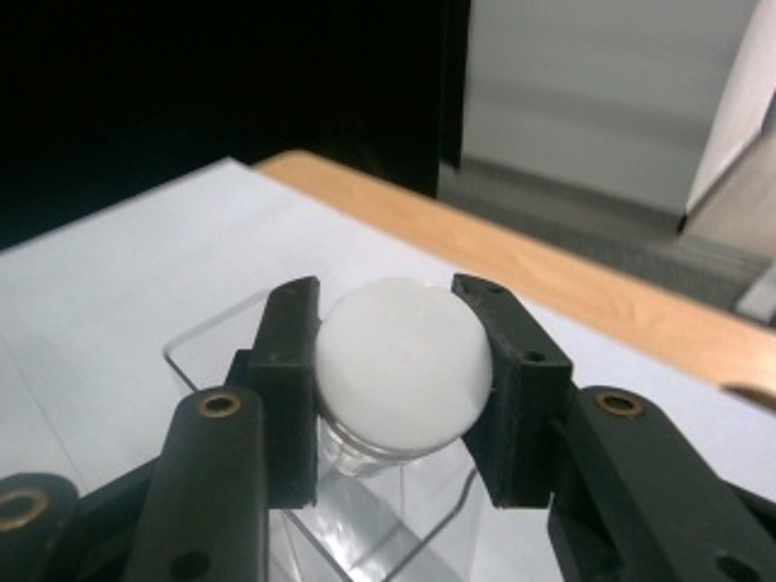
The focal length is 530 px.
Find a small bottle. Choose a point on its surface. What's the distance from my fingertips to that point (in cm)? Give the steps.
Where the fingertips would meet: at (380, 321), depth ≈ 11.2 cm
Small bottle: at (403, 364), depth ≈ 8.4 cm
Ahead = object depth - fingertip depth = 8.4 - 11.2 = -2.8 cm
Right of the fingertips ≈ 0.2 cm
Down from the fingertips ≈ 0.5 cm
Straight-line distance = √(ahead² + right² + down²) = √((-2.8)² + 0.2² + 0.5²) = 2.9 cm
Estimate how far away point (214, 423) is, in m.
0.066
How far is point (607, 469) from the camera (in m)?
0.060
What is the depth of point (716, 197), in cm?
156.9
